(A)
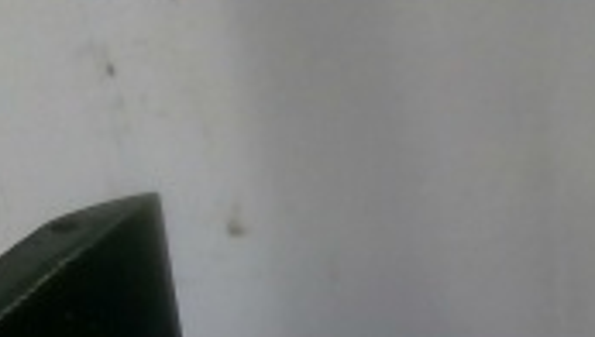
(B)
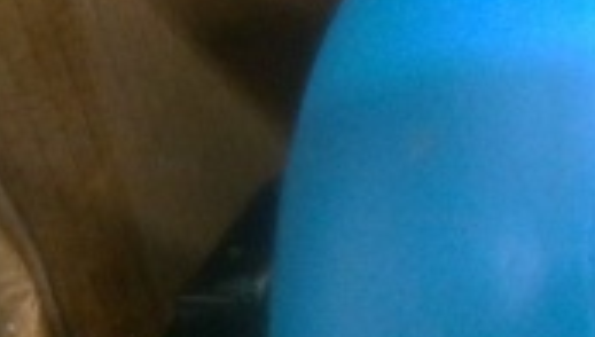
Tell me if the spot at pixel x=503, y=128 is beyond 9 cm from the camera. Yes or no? No
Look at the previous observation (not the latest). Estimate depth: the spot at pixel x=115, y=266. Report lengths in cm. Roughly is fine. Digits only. 9
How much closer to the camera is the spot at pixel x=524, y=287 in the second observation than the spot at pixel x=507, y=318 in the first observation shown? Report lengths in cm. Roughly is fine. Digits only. 22
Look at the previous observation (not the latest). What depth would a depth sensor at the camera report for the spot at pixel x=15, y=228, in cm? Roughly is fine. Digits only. 34
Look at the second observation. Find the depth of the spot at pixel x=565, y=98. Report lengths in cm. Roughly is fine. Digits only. 6
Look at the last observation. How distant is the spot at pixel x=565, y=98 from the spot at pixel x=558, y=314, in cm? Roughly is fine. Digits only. 2
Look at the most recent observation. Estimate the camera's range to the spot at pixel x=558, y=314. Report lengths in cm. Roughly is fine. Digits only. 6
